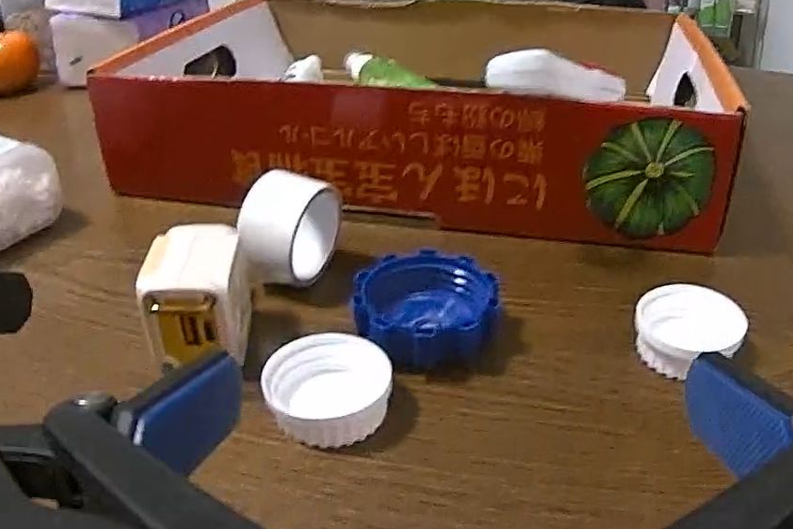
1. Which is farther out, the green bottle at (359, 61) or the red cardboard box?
green bottle
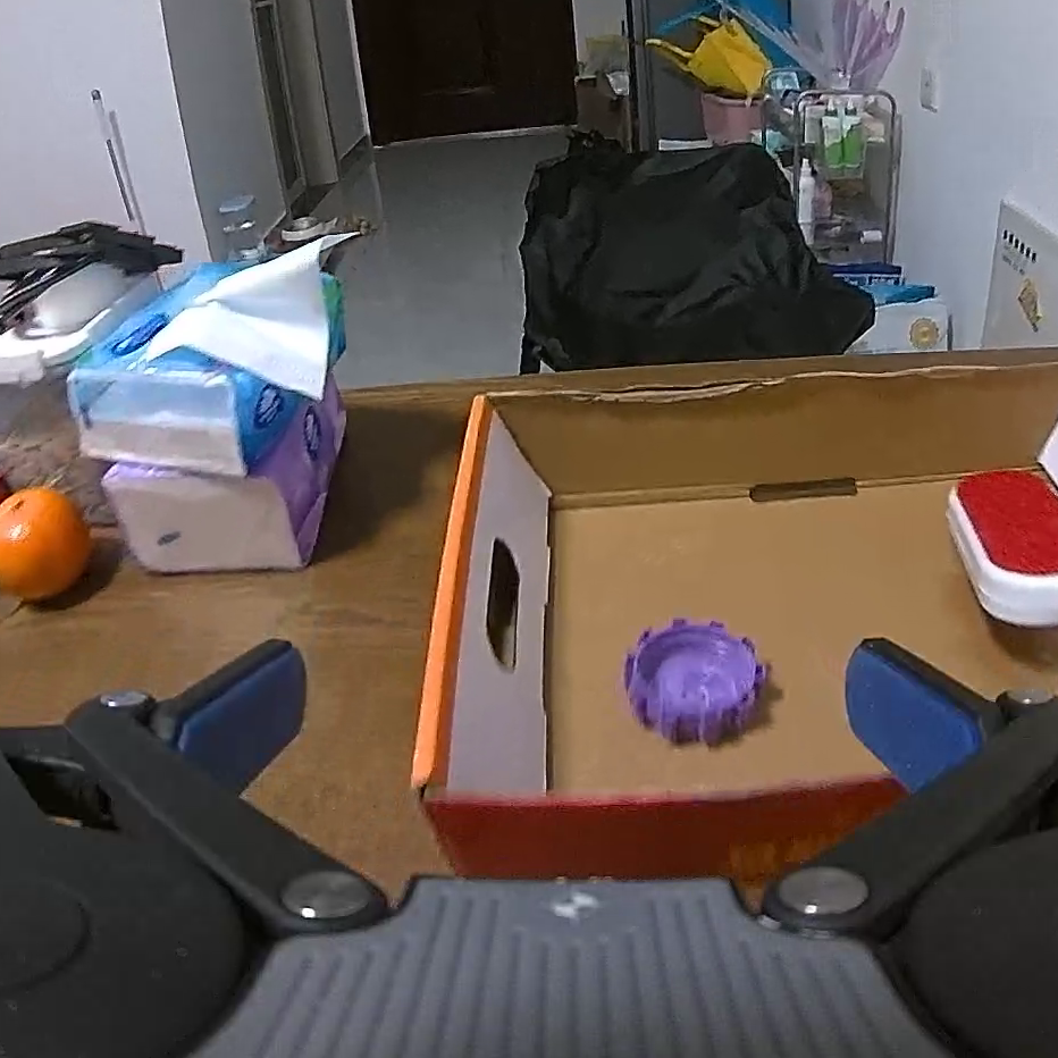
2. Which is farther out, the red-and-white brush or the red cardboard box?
red cardboard box
